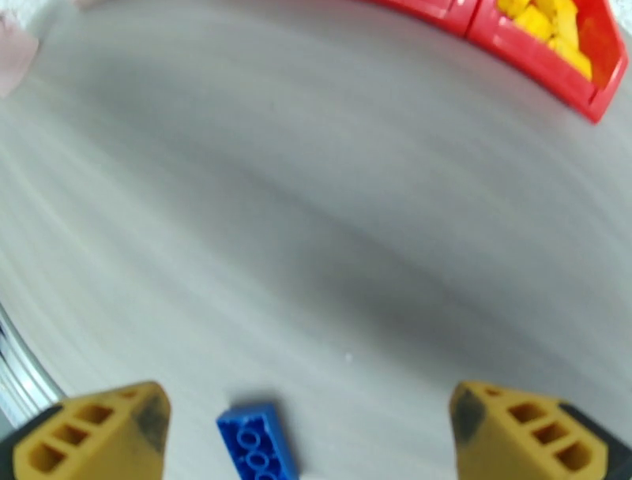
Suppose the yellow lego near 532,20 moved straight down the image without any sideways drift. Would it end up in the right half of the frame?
yes
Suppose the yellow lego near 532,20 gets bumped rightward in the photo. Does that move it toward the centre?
no
